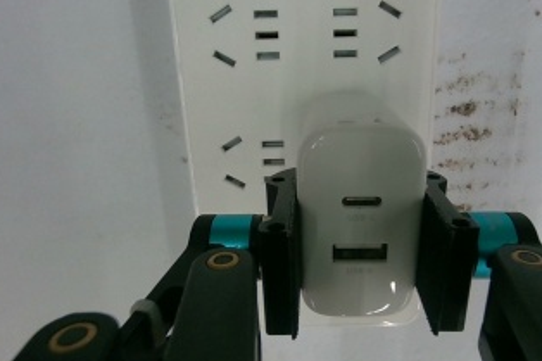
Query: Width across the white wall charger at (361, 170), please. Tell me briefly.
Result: 1.1 inches wide.
